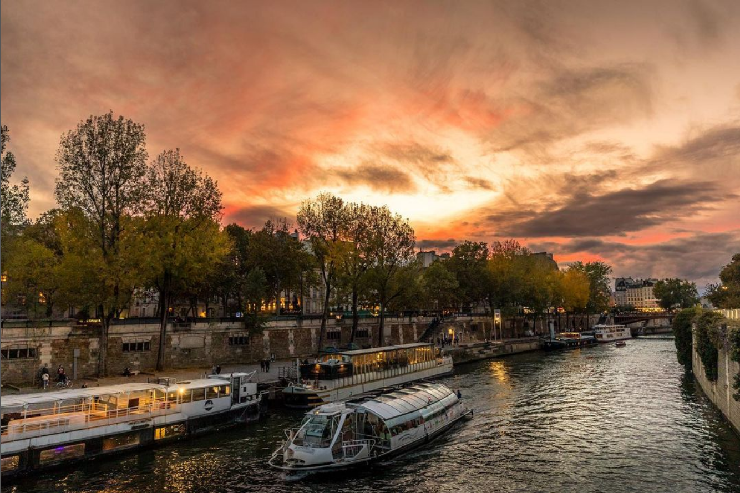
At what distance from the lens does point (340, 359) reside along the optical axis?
4791 centimetres

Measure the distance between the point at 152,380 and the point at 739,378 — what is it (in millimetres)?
47785

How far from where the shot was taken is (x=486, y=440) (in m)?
34.8

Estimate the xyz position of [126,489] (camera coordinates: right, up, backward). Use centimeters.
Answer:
(-1309, -1308, -2598)

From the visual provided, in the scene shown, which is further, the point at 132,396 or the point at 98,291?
the point at 98,291

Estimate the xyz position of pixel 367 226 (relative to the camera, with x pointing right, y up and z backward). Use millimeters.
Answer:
(-374, 2994, -72562)

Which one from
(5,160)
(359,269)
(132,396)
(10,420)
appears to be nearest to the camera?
(10,420)

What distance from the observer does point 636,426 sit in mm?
37469

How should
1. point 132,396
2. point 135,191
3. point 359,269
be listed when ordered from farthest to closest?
point 359,269 → point 135,191 → point 132,396

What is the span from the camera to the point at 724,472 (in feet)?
90.0

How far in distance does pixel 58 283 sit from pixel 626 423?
55.7 m

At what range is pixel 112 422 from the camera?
106ft

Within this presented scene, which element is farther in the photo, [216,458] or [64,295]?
[64,295]

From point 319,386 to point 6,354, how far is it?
3063 cm

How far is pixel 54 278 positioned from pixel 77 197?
31.8 feet

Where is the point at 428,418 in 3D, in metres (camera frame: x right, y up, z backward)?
(4.24, -12.47, -35.09)

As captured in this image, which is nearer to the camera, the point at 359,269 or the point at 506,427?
the point at 506,427

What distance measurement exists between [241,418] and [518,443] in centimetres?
2192

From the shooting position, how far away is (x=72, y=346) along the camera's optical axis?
5147cm

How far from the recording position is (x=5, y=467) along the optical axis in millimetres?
27141

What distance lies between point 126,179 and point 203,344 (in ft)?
78.3

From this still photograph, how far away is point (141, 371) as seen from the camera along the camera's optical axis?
55344mm

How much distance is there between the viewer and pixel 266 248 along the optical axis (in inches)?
3110
